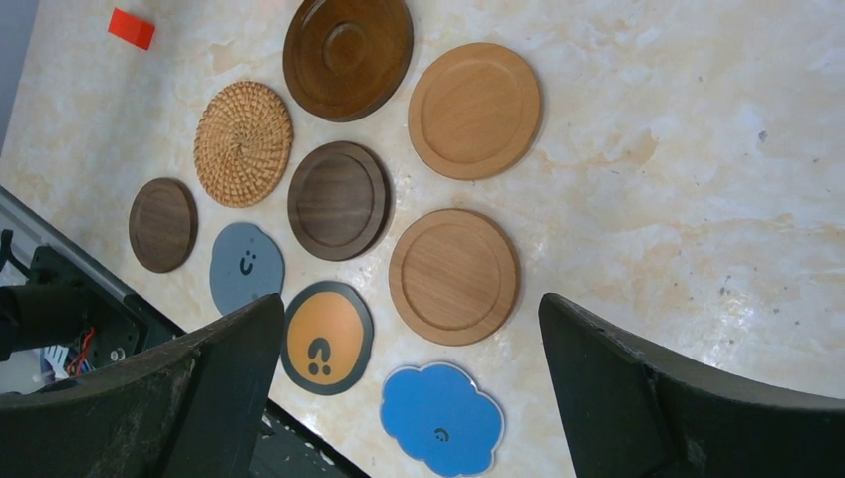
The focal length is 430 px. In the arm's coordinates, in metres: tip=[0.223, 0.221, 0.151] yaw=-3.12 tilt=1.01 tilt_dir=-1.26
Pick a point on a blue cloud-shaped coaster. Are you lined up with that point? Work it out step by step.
Blue cloud-shaped coaster: at (441, 417)
Going straight down, the gripper lands at: (500, 291)
Offset right in the image ≈ -0.044 m
Offset up in the image ≈ -0.086 m
Image right, in the arm's axes = (cos(yaw), sin(yaw)) = (cos(-3.12), sin(-3.12)) = (-1.000, -0.022)
Image up, in the arm's axes = (-sin(yaw), cos(yaw)) = (0.022, -1.000)
Move = offset right · image right + offset up · image up = -0.044 · (-1.000, -0.022) + (-0.086) · (0.022, -1.000) = (0.042, 0.087) m
Target = tip + move = (0.223, 0.221) + (0.042, 0.087) = (0.265, 0.308) m
Distance to move = √(0.042² + 0.087²) = 0.097 m
Lined up (within 0.02 m)? 0.097 ≥ 0.02, so no
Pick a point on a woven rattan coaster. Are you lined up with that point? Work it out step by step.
Woven rattan coaster: at (244, 131)
Going straight down, the gripper lands at: (500, 291)
Offset right in the image ≈ -0.216 m
Offset up in the image ≈ 0.130 m
Image right, in the arm's axes = (cos(yaw), sin(yaw)) = (cos(-3.12), sin(-3.12)) = (-1.000, -0.022)
Image up, in the arm's axes = (-sin(yaw), cos(yaw)) = (0.022, -1.000)
Move = offset right · image right + offset up · image up = -0.216 · (-1.000, -0.022) + 0.130 · (0.022, -1.000) = (0.219, -0.125) m
Target = tip + move = (0.223, 0.221) + (0.219, -0.125) = (0.442, 0.096) m
Distance to move = √(0.219² + (-0.125)²) = 0.252 m
Lined up (within 0.02 m)? 0.252 ≥ 0.02, so no
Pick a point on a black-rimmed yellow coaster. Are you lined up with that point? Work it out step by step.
Black-rimmed yellow coaster: at (327, 344)
Going straight down, the gripper lands at: (500, 291)
Offset right in the image ≈ -0.136 m
Offset up in the image ≈ -0.042 m
Image right, in the arm's axes = (cos(yaw), sin(yaw)) = (cos(-3.12), sin(-3.12)) = (-1.000, -0.022)
Image up, in the arm's axes = (-sin(yaw), cos(yaw)) = (0.022, -1.000)
Move = offset right · image right + offset up · image up = -0.136 · (-1.000, -0.022) + (-0.042) · (0.022, -1.000) = (0.135, 0.045) m
Target = tip + move = (0.223, 0.221) + (0.135, 0.045) = (0.358, 0.266) m
Distance to move = √(0.135² + 0.045²) = 0.142 m
Lined up (within 0.02 m)? 0.142 ≥ 0.02, so no
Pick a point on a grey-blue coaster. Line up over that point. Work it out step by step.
Grey-blue coaster: at (247, 263)
Going straight down, the gripper lands at: (500, 291)
Offset right in the image ≈ -0.217 m
Offset up in the image ≈ 0.020 m
Image right, in the arm's axes = (cos(yaw), sin(yaw)) = (cos(-3.12), sin(-3.12)) = (-1.000, -0.022)
Image up, in the arm's axes = (-sin(yaw), cos(yaw)) = (0.022, -1.000)
Move = offset right · image right + offset up · image up = -0.217 · (-1.000, -0.022) + 0.020 · (0.022, -1.000) = (0.217, -0.015) m
Target = tip + move = (0.223, 0.221) + (0.217, -0.015) = (0.440, 0.206) m
Distance to move = √(0.217² + (-0.015)²) = 0.218 m
Lined up to begin with (within 0.02 m)? 0.218 ≥ 0.02, so no
